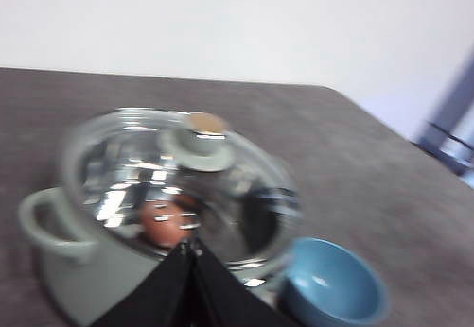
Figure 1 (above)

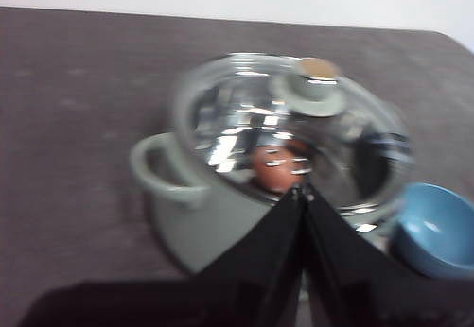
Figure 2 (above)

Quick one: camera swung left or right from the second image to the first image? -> right
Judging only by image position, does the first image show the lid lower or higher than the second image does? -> lower
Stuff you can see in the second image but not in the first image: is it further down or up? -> down
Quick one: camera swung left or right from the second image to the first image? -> right
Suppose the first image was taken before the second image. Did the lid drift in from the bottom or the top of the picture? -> the bottom
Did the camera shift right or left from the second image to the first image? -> right
